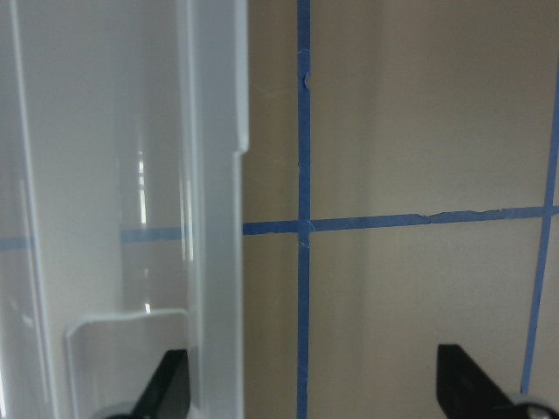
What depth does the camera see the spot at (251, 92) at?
30cm
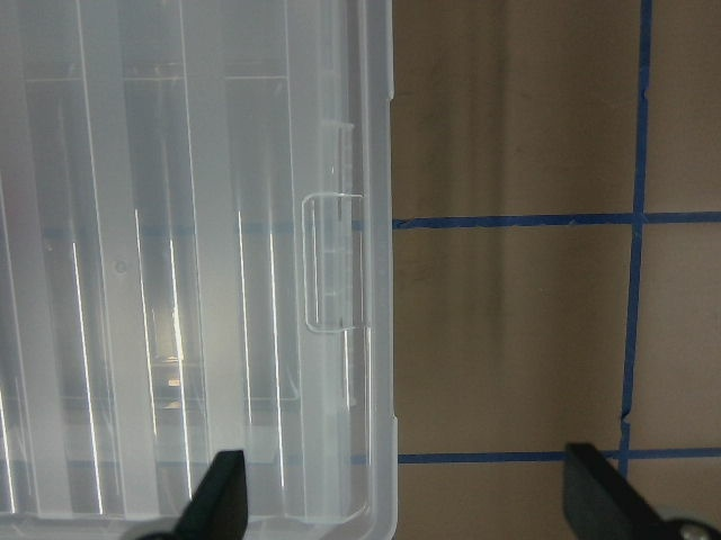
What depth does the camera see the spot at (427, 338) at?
51cm
